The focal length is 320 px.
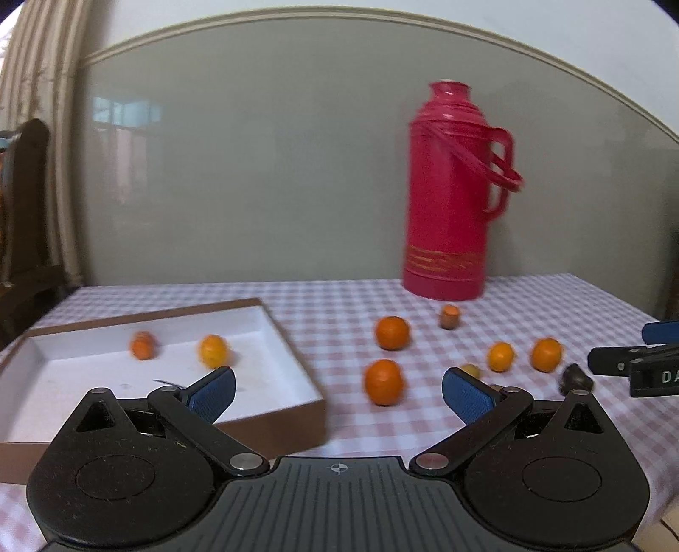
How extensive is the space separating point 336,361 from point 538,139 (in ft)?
2.15

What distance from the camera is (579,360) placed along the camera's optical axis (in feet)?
1.01

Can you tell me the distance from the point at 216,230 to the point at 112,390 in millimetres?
395

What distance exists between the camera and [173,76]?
46.1 centimetres

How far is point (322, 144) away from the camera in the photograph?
1.773 ft

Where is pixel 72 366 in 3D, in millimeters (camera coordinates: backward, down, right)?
(-268, 87, -316)

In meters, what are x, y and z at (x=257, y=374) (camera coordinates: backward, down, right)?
(-0.304, 0.081, -0.083)

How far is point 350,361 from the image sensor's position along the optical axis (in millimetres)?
335

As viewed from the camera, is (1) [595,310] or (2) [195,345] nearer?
(2) [195,345]

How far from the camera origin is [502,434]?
2.77 inches

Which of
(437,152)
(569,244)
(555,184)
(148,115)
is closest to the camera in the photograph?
(437,152)

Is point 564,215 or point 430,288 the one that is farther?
point 564,215

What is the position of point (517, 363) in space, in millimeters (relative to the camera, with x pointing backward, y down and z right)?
(-318, 81, 205)

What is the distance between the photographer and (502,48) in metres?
0.48

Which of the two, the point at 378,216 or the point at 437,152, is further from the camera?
the point at 378,216

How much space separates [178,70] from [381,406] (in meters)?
0.68

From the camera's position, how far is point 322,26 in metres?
0.46

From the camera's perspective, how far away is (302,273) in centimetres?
61.9

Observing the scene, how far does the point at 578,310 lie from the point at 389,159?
0.45m

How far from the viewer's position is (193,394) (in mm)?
97

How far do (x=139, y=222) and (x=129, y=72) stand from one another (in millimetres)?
344

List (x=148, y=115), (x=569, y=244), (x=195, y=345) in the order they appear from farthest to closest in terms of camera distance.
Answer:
(x=569, y=244)
(x=148, y=115)
(x=195, y=345)

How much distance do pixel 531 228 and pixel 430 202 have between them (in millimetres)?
331
